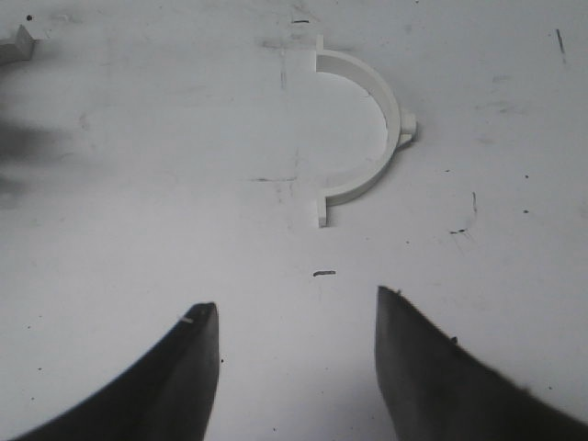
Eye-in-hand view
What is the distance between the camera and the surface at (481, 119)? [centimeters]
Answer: 35 centimeters
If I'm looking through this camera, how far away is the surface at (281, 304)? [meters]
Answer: 0.30 meters
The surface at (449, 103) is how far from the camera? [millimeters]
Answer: 352 millimeters
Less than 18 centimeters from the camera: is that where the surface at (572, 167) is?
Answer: No
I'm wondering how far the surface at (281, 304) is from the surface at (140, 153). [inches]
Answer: 6 inches
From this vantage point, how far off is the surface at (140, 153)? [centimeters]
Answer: 35 centimeters
